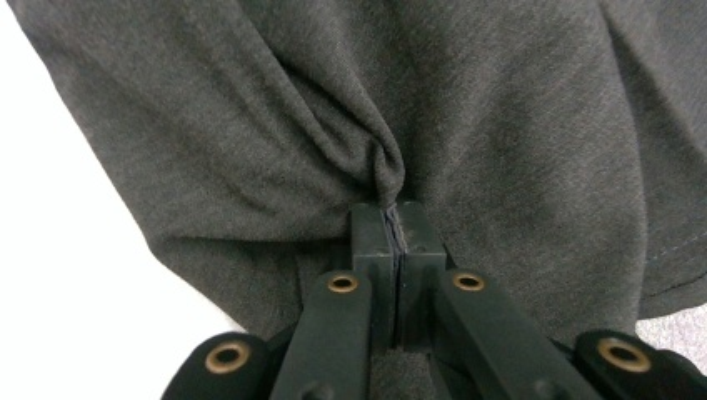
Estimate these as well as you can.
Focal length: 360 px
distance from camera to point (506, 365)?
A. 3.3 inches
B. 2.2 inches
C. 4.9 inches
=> B.
